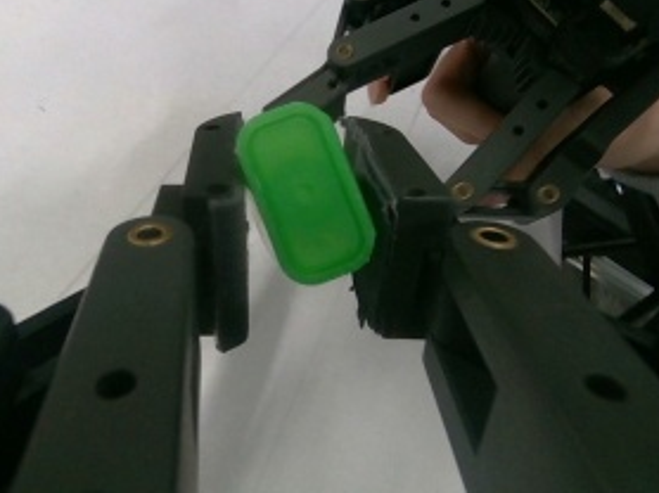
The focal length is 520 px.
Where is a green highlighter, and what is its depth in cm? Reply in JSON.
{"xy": [290, 157], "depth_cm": 8.9}
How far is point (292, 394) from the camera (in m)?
0.192
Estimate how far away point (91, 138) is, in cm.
22.9
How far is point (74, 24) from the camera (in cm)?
26.6
